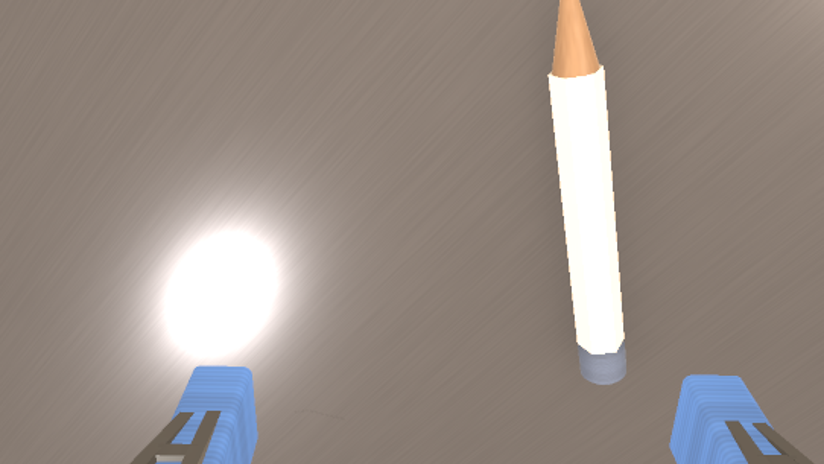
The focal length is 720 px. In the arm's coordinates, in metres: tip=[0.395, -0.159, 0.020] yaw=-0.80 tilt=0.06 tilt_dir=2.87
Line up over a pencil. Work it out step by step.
Pencil: at (587, 192)
Spot straight below the gripper: (463, 267)
Offset right in the picture ~ 0.023 m
Offset up in the picture ~ 0.025 m
Picture right, in the arm's axes = (cos(yaw), sin(yaw)) = (cos(-0.80), sin(-0.80)) = (0.697, -0.717)
Picture up, in the arm's axes = (-sin(yaw), cos(yaw)) = (0.717, 0.697)
Move = offset right * picture right + offset up * picture up = 0.023 * (0.697, -0.717) + 0.025 * (0.717, 0.697) = (0.034, 0.001) m
Goal = tip + move = (0.395, -0.159) + (0.034, 0.001) = (0.429, -0.158) m
Length of the move = sqrt(0.034**2 + 0.001**2) = 0.034 m
Lined up to begin with (within 0.02 m)? 0.034 >= 0.02, so no
